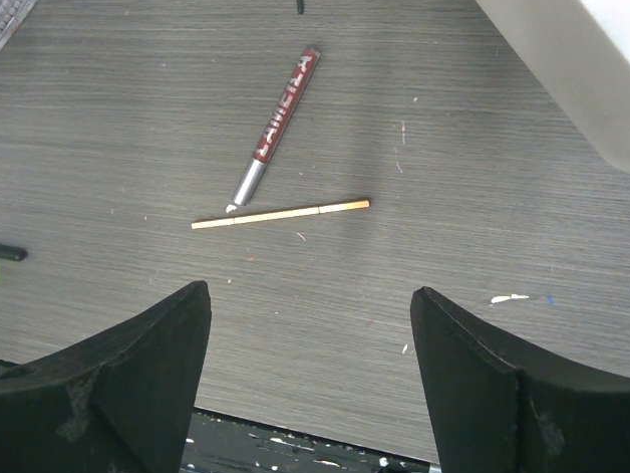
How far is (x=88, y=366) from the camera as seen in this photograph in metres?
0.078

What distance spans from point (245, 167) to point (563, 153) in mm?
239

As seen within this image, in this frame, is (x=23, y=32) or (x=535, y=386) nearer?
(x=535, y=386)

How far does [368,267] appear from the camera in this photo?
1.140 ft

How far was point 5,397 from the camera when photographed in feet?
0.170

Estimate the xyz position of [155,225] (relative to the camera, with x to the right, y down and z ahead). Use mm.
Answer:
(-141, -10, 386)

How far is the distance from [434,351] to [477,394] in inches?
1.22

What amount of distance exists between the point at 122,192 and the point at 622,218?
39.9cm

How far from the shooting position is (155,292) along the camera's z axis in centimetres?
39.7

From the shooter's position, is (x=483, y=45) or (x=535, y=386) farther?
(x=483, y=45)

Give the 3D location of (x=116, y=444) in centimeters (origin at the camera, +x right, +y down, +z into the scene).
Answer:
(-3.7, 3.9, 8.0)

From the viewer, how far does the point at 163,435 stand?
10.4cm

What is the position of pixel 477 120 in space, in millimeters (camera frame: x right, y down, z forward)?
(117, -84, 313)

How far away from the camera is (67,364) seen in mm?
79

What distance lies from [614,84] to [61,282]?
454 mm

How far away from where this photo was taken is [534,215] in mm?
313

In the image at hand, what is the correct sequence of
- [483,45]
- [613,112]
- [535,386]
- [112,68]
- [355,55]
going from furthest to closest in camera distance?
[112,68]
[355,55]
[483,45]
[613,112]
[535,386]

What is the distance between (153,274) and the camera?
39.4cm

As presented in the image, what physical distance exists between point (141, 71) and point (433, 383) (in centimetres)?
35.5

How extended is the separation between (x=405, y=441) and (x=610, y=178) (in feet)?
0.845

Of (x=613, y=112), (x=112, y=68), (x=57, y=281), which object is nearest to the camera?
(x=613, y=112)

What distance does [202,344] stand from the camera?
5.53 inches

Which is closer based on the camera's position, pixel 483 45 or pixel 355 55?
pixel 483 45
